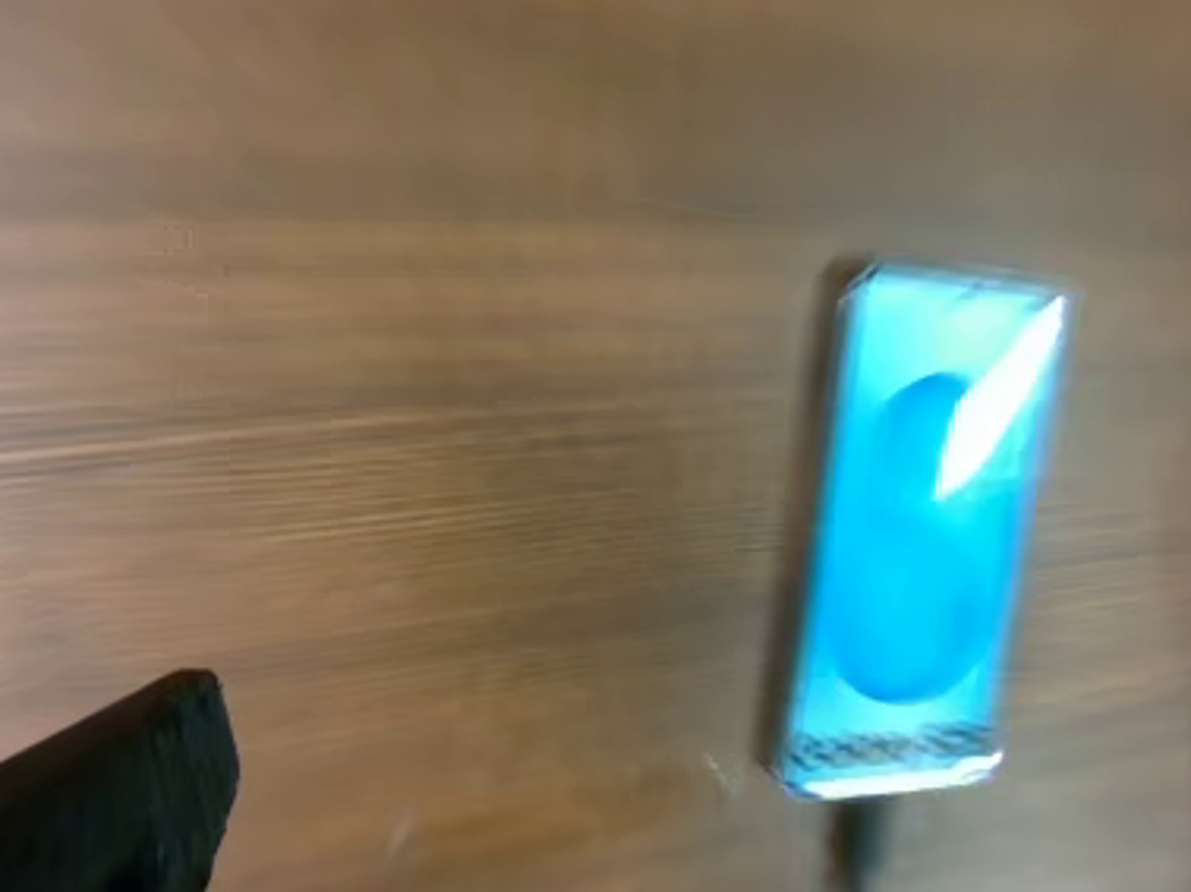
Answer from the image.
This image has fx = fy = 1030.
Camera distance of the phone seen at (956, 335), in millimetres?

276 millimetres or so.

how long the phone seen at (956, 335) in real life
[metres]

Maybe 0.147 metres.

